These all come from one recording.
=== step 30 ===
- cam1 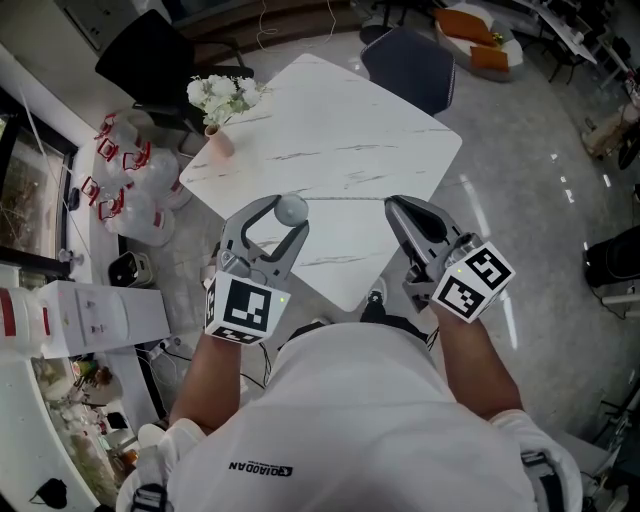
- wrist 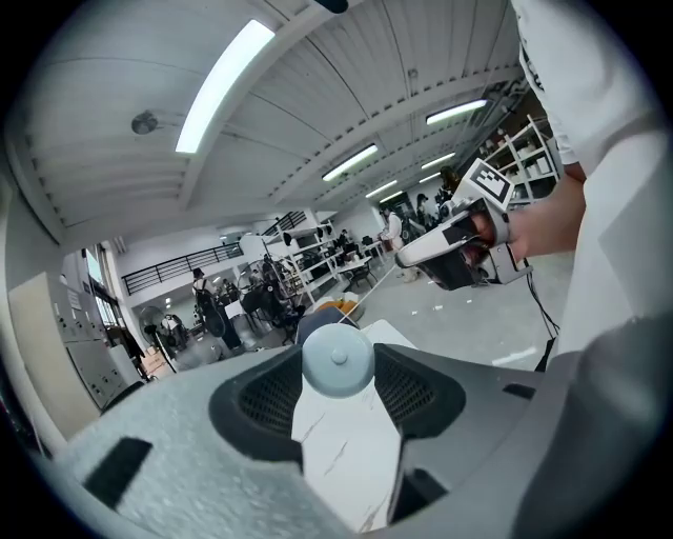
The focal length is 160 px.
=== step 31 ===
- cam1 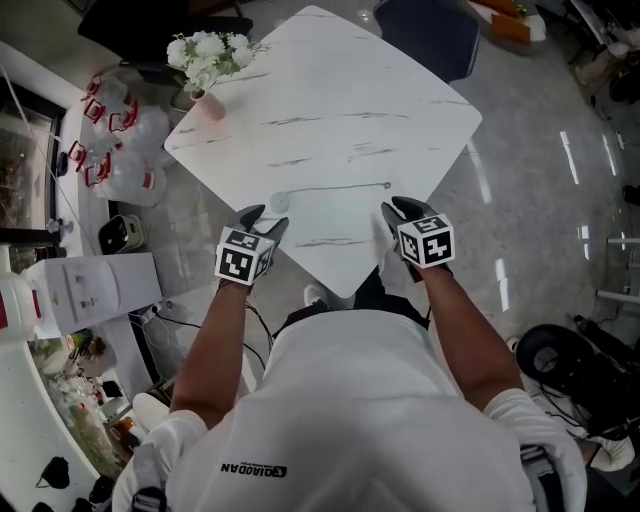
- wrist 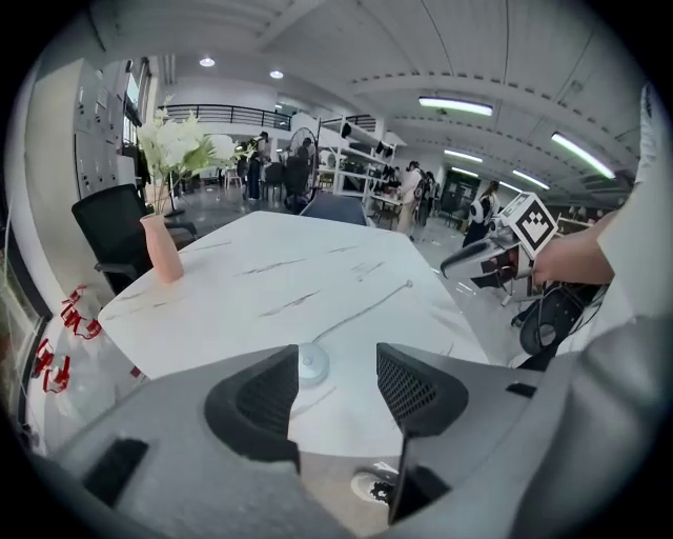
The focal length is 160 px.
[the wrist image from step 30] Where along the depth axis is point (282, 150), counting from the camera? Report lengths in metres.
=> I'd say 2.04 metres.
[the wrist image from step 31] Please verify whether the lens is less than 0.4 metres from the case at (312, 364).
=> yes
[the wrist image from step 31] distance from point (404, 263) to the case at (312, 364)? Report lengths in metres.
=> That's roughly 0.37 metres.
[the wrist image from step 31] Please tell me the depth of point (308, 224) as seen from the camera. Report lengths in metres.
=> The depth is 0.61 metres.
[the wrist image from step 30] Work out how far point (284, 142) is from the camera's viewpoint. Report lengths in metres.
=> 1.90 metres or so.
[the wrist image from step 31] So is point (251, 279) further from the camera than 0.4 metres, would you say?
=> no
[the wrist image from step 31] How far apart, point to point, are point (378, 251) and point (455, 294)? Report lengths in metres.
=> They're about 1.90 metres apart.
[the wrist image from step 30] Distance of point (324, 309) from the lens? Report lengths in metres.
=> 1.10 metres, roughly.
